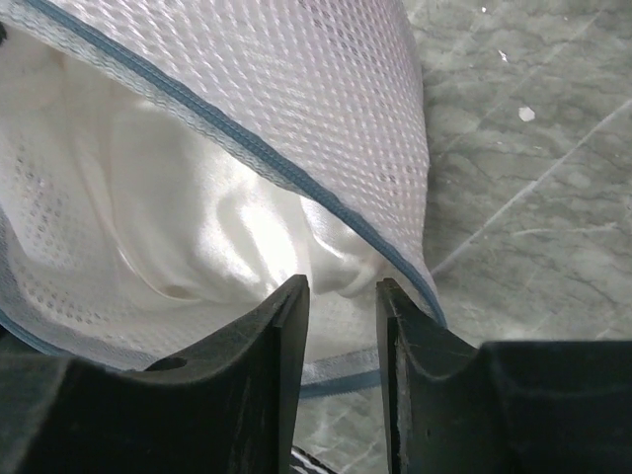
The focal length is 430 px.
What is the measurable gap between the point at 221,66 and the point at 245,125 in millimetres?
15

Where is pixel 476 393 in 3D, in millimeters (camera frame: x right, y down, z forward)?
(13, 13, 34)

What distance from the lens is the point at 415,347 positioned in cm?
8.3

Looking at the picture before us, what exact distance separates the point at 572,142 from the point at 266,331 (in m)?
0.174

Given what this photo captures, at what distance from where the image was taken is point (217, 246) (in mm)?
184

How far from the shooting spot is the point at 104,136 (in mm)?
174

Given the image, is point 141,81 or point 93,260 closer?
point 141,81

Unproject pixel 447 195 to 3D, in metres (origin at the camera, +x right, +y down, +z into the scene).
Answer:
(0.067, -0.021, 0.212)

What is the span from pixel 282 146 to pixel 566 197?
151 mm

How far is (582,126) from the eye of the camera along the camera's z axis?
187mm

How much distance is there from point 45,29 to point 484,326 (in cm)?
20.5

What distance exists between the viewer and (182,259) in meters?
0.187

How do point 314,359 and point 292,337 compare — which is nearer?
point 292,337

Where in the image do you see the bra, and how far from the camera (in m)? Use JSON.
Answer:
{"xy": [229, 227], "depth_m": 0.182}

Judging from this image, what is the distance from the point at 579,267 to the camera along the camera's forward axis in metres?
0.192

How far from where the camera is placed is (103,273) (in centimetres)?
17.6

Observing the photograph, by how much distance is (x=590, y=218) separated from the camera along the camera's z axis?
0.189 meters

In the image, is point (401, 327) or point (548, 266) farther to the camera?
point (548, 266)
